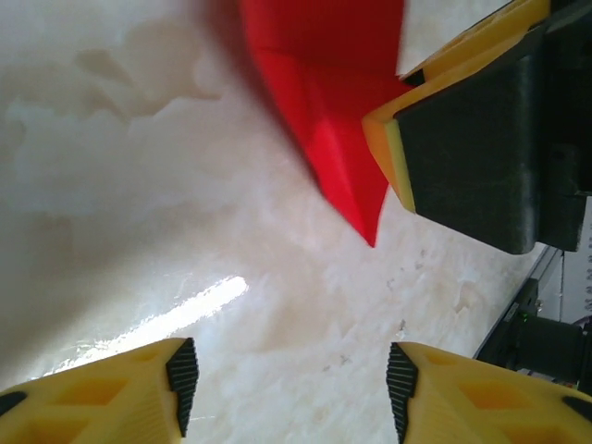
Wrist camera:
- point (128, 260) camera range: 11.4 cm
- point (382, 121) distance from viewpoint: 11.4 cm
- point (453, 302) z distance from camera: 30.7 cm
